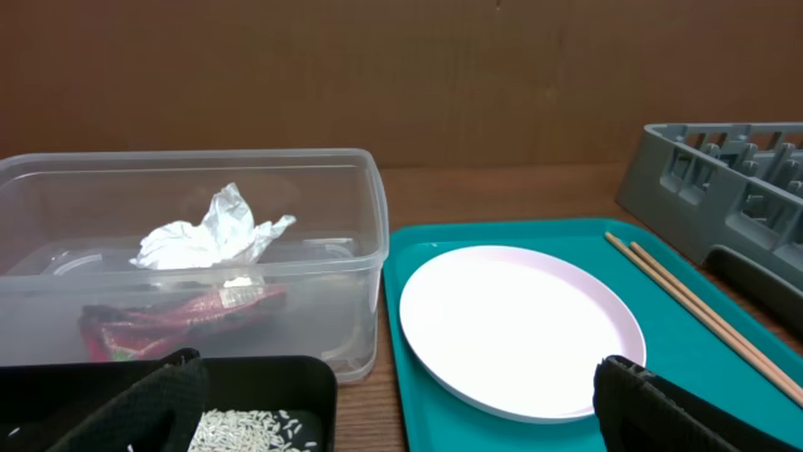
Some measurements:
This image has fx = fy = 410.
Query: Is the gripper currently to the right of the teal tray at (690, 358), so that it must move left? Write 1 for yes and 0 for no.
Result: 0
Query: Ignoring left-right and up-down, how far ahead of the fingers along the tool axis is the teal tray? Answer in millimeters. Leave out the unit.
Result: 171
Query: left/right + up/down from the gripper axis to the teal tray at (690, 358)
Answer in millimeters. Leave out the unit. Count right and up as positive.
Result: [228, -162]
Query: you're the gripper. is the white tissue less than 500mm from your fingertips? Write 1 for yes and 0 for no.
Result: 1
